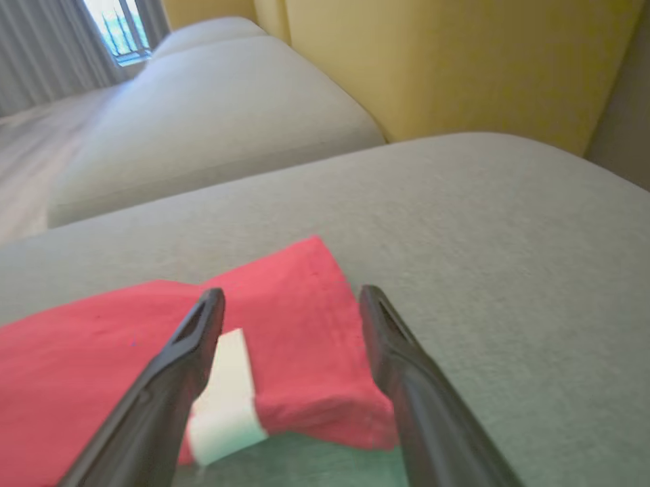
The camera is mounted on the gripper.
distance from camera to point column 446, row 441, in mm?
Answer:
Its depth is about 61 mm.
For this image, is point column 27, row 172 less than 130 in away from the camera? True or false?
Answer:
True
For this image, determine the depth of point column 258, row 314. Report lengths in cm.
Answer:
16.0 cm or so.
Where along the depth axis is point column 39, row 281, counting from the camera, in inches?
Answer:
Around 9.2 in.
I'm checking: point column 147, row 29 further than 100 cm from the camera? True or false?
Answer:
True
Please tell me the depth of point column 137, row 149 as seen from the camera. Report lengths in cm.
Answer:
Roughly 51.1 cm.
